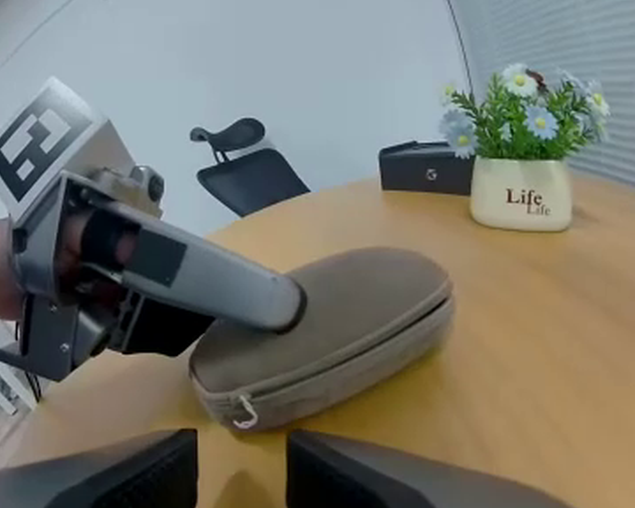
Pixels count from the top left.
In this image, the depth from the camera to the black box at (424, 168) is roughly 19.5 inches.
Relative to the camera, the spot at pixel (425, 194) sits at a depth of 19.5 inches.
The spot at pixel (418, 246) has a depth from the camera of 12.2 inches.
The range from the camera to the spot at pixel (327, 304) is 5.3 inches.
